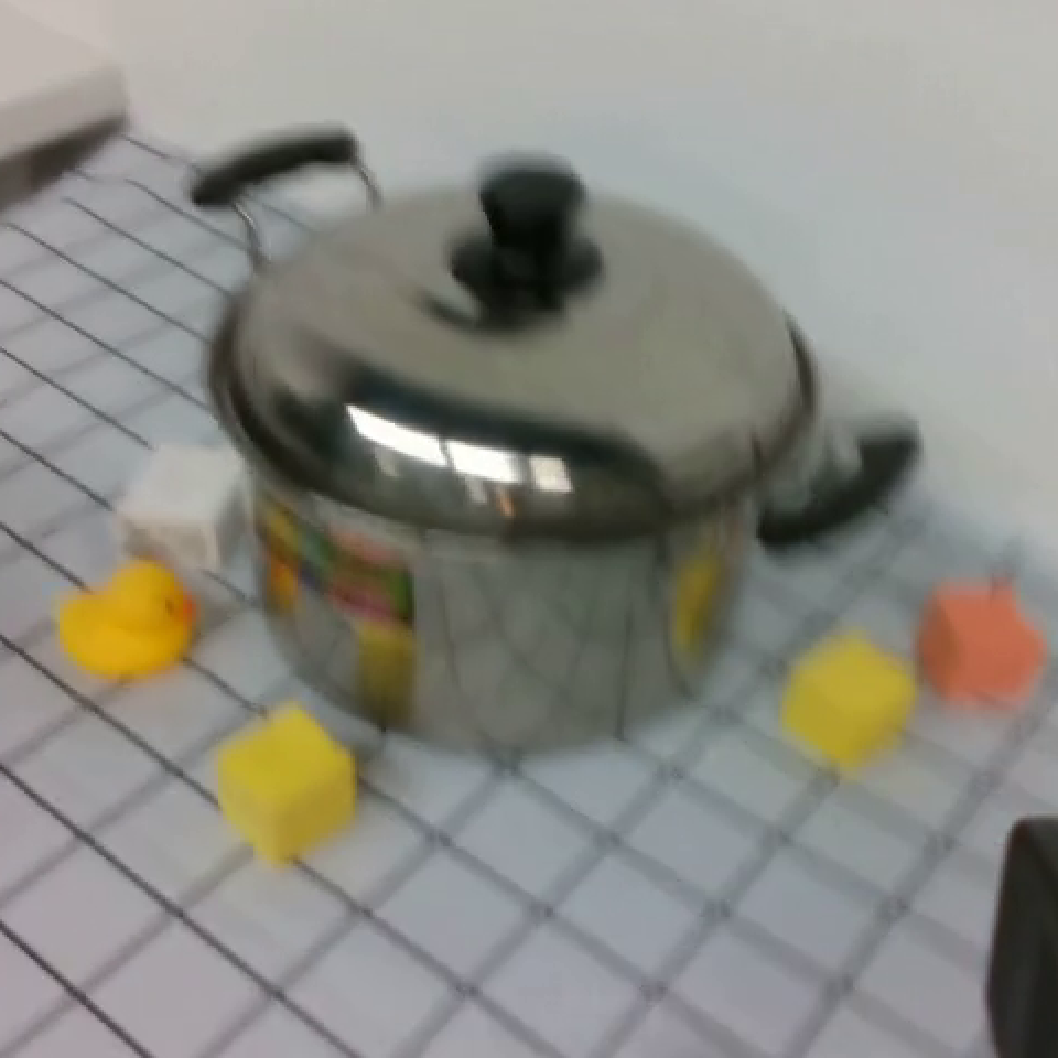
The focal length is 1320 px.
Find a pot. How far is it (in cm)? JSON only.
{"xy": [519, 413], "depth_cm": 41.4}
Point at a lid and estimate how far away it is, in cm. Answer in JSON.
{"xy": [514, 358], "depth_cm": 43.2}
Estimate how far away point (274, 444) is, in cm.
43.0
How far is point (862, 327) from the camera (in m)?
0.615
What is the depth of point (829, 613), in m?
0.563
